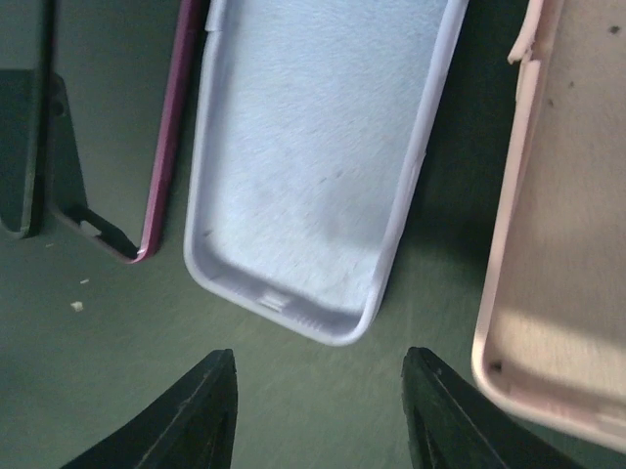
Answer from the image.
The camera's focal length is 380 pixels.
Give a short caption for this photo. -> Phone cases below a gripper
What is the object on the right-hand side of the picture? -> It looks like an empty pale pink phone case.
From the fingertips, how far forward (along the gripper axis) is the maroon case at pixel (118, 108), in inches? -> Estimated 4 in.
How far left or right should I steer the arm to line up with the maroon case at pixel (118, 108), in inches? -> 3 in to the left or so.
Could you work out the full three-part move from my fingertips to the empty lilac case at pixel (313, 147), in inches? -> Approximately 0 in to the left, 2 in up and 2 in forward.
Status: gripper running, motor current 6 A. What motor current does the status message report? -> The reported motor current is 6 A.
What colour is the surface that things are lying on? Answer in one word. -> Green
